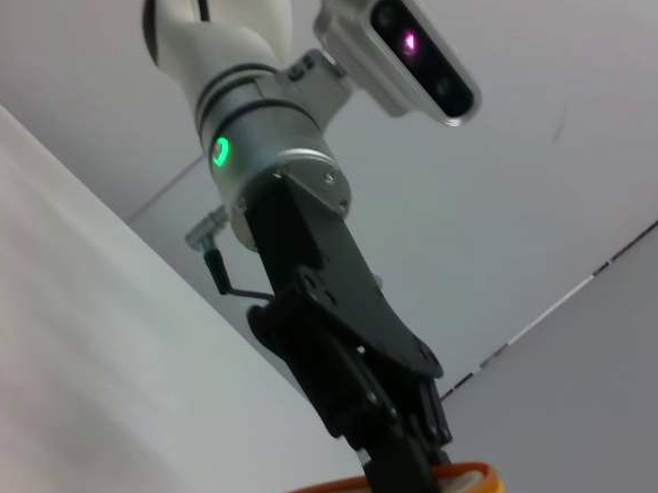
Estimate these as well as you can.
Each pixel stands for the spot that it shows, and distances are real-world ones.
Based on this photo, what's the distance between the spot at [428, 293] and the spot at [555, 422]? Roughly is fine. approx 207 mm
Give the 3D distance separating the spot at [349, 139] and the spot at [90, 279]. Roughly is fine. approx 331 mm
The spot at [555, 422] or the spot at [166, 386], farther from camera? The spot at [555, 422] is further away.
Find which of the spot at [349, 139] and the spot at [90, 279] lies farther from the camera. Looks like the spot at [349, 139].
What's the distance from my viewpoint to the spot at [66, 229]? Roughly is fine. 587 mm from the camera.
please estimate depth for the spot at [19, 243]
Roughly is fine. The camera is 501 mm from the spot at [19, 243].
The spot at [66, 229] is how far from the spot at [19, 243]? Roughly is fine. The distance is about 87 mm.
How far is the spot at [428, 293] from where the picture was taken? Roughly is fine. I'd say 847 mm.
